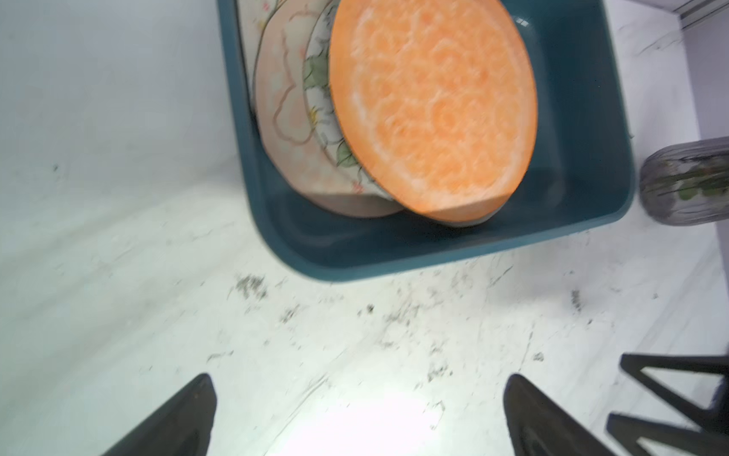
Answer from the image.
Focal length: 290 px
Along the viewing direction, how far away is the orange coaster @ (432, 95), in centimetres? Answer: 23.9 centimetres
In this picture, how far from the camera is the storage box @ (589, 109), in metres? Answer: 0.302 metres
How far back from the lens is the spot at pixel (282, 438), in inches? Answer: 8.4 inches
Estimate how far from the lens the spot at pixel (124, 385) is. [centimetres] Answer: 18.3 centimetres
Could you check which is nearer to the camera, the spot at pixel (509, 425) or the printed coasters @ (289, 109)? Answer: the spot at pixel (509, 425)
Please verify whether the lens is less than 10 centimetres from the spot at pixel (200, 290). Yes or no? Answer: no
